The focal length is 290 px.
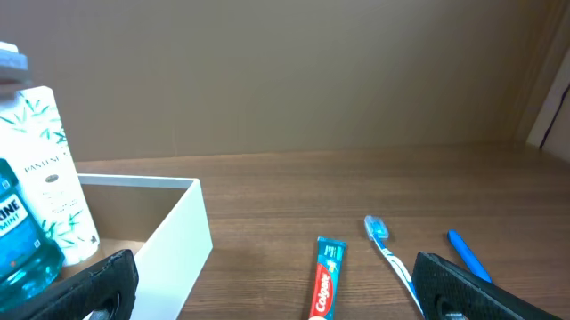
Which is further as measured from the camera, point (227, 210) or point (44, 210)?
point (227, 210)

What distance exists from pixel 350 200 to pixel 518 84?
1.472ft

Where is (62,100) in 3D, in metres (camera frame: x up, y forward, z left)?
(0.116, 0.571, 0.438)

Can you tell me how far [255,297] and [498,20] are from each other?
2.046 feet

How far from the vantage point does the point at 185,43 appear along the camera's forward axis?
1.730ft

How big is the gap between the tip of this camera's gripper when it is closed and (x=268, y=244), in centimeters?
28.7

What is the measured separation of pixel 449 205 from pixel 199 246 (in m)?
0.360

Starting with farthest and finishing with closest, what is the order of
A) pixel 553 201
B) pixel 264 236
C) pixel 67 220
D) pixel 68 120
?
pixel 68 120, pixel 553 201, pixel 264 236, pixel 67 220

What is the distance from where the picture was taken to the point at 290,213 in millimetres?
428

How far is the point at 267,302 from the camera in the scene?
295 millimetres

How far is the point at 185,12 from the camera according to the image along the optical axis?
1.652 ft

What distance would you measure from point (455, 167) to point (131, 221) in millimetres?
547

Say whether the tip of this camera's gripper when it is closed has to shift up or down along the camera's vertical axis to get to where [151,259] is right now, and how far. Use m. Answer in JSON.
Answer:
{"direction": "down", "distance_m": 0.047}

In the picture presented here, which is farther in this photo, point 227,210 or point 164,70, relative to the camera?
point 164,70

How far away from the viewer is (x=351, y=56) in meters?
0.547

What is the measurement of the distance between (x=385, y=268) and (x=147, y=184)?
0.292m

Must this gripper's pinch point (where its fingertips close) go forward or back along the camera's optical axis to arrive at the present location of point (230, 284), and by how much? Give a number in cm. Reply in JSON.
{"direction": "forward", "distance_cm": 22.2}

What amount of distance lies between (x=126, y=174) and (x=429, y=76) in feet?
2.070

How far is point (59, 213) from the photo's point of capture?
295mm

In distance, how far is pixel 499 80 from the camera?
57.5 cm

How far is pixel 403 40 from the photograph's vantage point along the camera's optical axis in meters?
0.536

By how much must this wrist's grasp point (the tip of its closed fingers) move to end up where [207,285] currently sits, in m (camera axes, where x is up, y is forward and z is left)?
(-0.105, 0.222, 0.083)

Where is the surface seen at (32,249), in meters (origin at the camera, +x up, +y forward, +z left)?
(-0.083, 0.262, 0.228)

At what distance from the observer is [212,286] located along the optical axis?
0.315 m

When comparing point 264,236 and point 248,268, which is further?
point 264,236

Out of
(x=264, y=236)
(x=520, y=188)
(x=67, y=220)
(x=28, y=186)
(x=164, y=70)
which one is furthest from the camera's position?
(x=164, y=70)

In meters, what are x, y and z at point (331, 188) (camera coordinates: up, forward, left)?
(-0.051, 0.489, -0.084)
